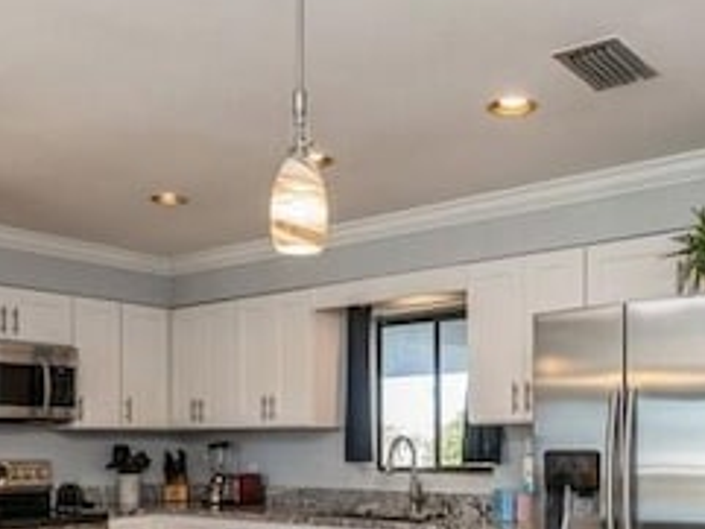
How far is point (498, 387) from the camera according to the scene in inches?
160

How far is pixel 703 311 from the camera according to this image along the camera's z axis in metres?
2.99

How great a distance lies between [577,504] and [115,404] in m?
2.99

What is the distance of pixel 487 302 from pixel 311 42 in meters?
1.87

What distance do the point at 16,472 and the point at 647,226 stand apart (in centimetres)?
351

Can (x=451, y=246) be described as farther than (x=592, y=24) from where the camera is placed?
Yes

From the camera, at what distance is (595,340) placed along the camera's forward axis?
3.27 m

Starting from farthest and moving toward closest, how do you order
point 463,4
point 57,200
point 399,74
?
point 57,200
point 399,74
point 463,4

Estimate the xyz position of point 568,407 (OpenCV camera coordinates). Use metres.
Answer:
(0.80, 0.53, 3.30)

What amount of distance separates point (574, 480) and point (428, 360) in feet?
5.36

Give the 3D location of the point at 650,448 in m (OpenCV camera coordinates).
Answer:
(1.03, 0.63, 3.03)

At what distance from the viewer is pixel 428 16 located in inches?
99.1

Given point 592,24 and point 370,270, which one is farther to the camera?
point 370,270

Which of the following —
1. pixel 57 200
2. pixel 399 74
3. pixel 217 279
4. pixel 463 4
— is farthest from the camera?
pixel 217 279

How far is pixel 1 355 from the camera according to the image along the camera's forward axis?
474 centimetres

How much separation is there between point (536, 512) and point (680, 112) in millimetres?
1511

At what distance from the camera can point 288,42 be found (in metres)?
2.68

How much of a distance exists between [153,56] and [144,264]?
2969mm

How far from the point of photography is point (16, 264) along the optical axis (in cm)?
502

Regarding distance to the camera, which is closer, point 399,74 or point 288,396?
point 399,74

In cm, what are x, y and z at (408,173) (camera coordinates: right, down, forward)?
(24, -36, 393)

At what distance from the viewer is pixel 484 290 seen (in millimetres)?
4247

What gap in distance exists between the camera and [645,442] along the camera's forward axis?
305 centimetres
